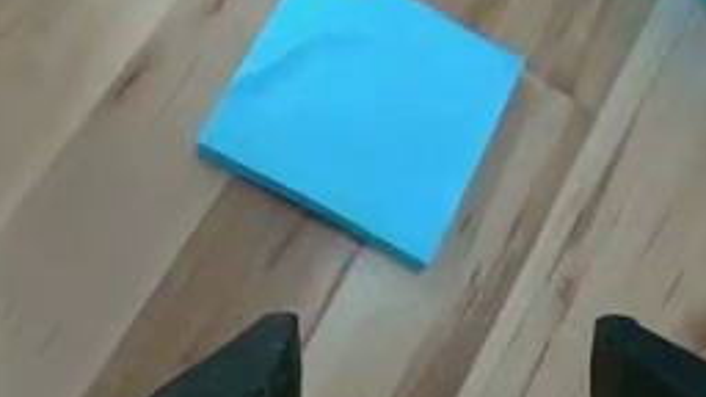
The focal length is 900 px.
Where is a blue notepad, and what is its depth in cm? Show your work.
Location: (359, 111)
Endpoints: (253, 47), (474, 165)
Size in the image = sqrt((474 - 253)^2 + (165 - 47)^2) = 251 px
Real size ≈ 7.6 cm
Depth = focal length * real size / size in the image = 900 * 7.6 / 251 = 27.3 cm
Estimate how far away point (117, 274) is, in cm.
24.9
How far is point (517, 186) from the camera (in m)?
0.28
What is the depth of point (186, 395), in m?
0.08
